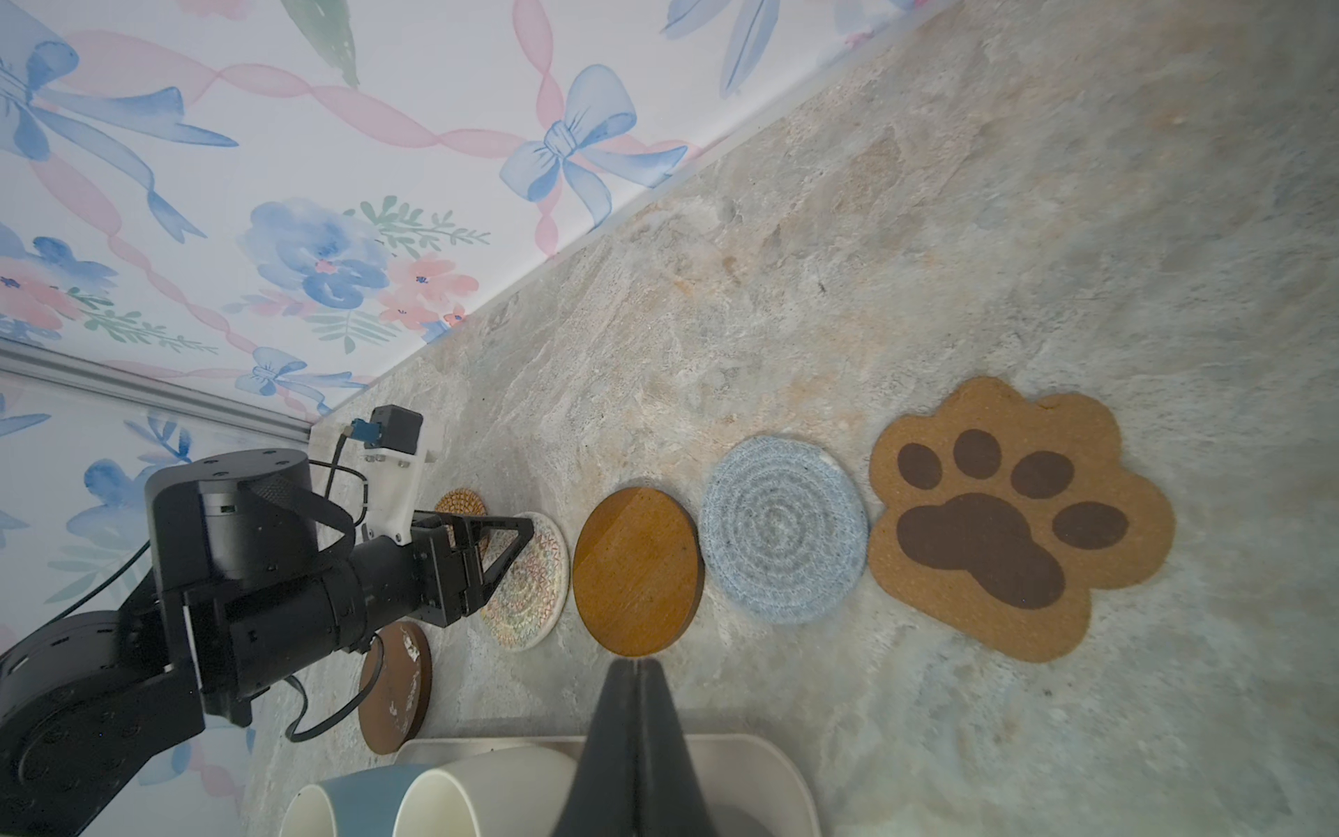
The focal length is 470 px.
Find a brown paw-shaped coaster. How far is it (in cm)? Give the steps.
Pixel: (1020, 521)
Edge pixels: (954, 626), (1076, 394)
Span in the image = sqrt((1076 - 954)^2 + (626 - 394)^2) = 262 px
Actual span ≈ 11.9 cm
Distance = focal length * actual span / span in the image = 470 * 11.9 / 262 = 21.3 cm
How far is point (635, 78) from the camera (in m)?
0.386
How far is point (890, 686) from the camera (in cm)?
24.0
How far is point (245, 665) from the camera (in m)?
0.250
